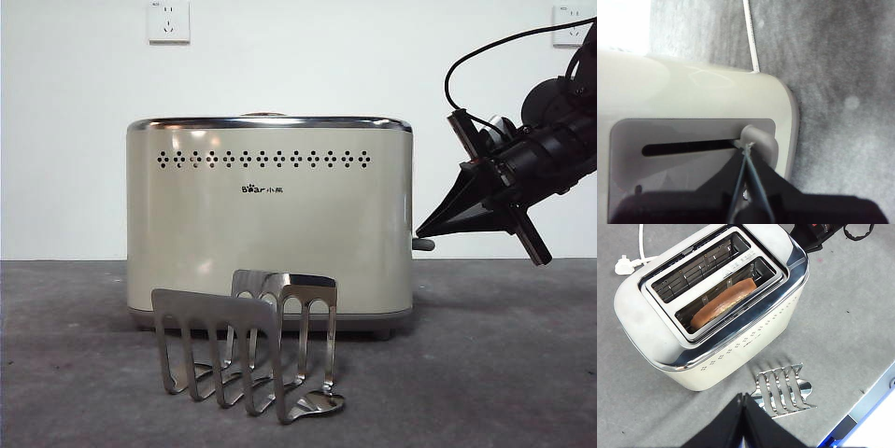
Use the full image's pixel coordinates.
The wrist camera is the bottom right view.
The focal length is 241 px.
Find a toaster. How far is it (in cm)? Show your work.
Position in the image: (728, 346)
Edges: (641, 353), (794, 240)
Size in the image = √((794 − 641)² + (353 − 240)²) = 190 px
True size ≈ 24.5 cm
Distance from the camera = focal length × true size ÷ size in the image = 241 × 24.5 ÷ 190 = 31.1 cm
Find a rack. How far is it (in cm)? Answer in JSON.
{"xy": [784, 388], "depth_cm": 44.6}
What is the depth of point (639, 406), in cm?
44.0
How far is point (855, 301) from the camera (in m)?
0.502
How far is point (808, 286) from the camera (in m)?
0.515
